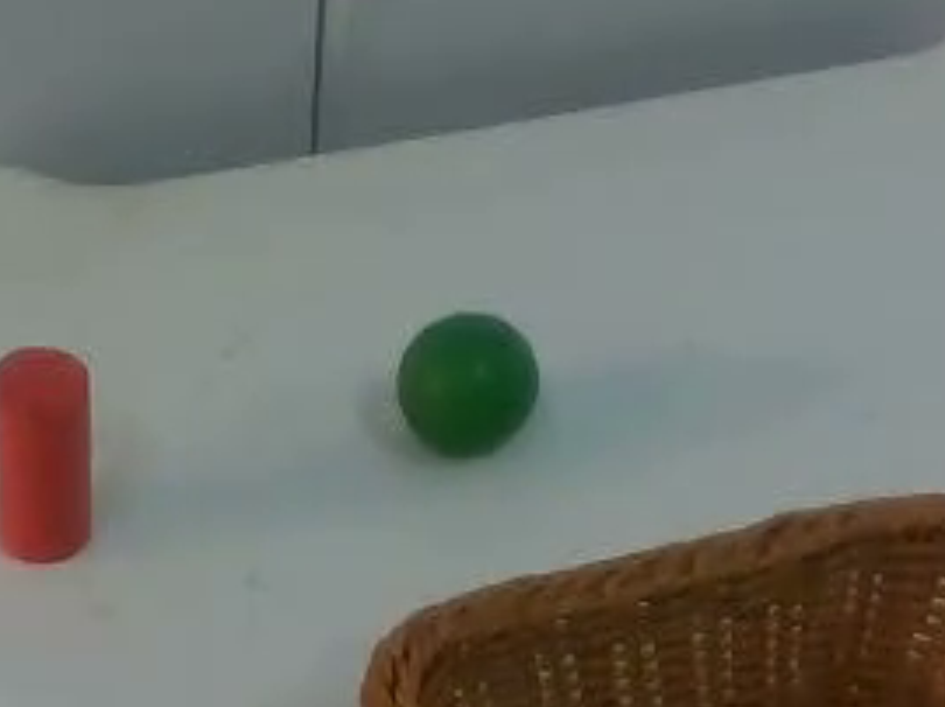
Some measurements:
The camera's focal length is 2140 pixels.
Measure the width of the green ball from the image. Give it in m. Leave out the unit. Answer: 0.045
